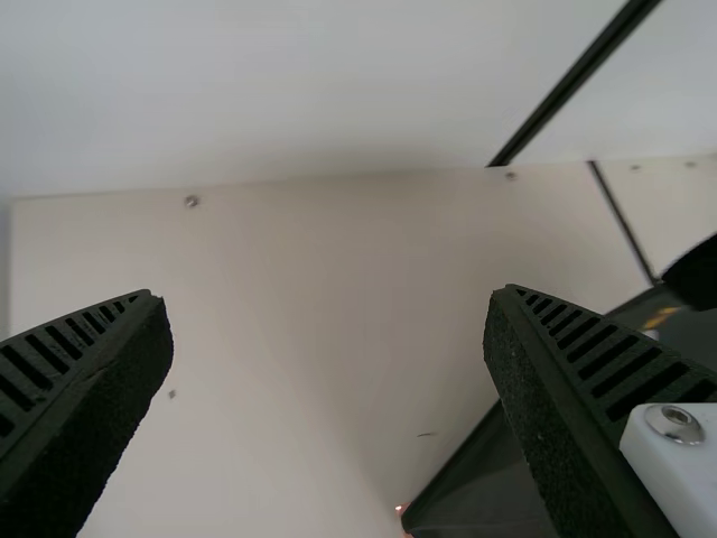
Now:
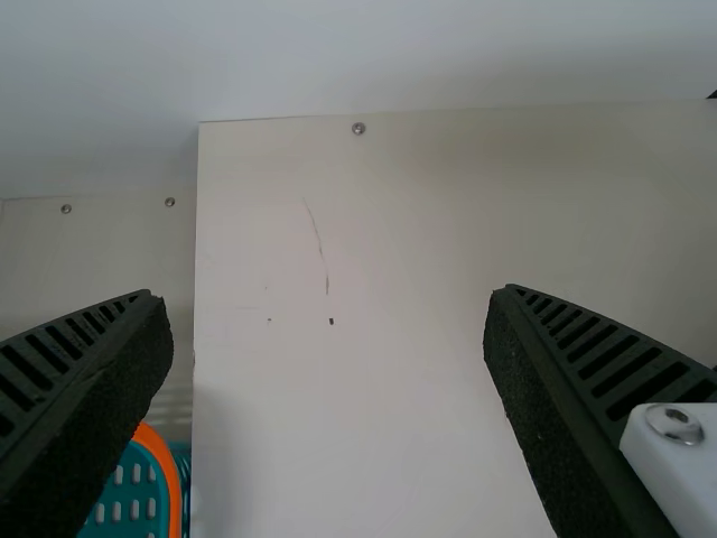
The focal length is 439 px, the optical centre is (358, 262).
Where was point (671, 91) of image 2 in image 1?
[461, 156]
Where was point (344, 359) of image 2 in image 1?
[187, 424]
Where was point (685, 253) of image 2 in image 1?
[484, 288]
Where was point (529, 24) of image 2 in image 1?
[335, 106]
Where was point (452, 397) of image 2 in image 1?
[297, 445]
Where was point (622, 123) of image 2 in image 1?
[429, 182]
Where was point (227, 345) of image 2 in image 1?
hidden
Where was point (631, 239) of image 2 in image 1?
[442, 279]
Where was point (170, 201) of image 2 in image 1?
out of view
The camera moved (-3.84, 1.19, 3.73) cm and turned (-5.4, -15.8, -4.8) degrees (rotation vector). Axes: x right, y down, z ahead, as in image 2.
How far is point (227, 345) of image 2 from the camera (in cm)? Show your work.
In image 1: hidden, so can't triangulate
Estimated depth ≈ 40.4 cm
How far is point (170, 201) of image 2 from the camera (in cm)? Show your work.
In image 1: out of view, so can't triangulate
Estimated depth ≈ 60.3 cm
